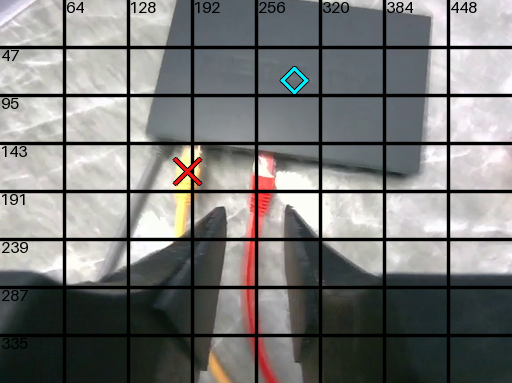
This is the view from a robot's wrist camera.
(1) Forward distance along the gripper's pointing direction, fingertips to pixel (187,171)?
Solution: 5.2 cm.
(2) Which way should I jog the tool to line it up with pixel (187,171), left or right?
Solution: Left.
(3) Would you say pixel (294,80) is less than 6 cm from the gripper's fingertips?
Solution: No.
